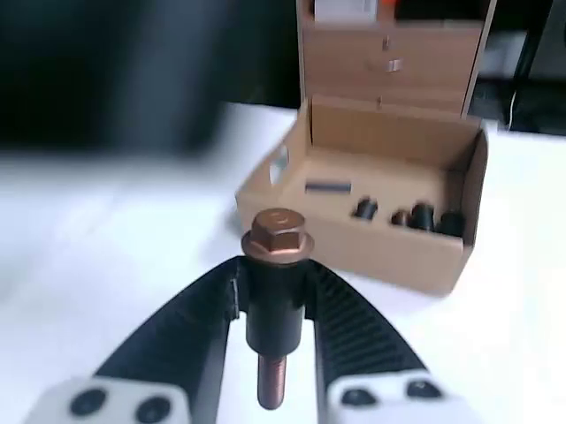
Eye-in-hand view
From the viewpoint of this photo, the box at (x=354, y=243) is 0.31 meters away.
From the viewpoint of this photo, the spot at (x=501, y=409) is 0.26 meters away.
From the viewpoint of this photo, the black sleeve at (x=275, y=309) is 0.13 meters away.
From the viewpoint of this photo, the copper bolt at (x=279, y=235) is 0.12 meters away.
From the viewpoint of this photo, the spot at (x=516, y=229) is 0.38 meters away.
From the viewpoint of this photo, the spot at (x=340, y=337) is 0.10 meters away.
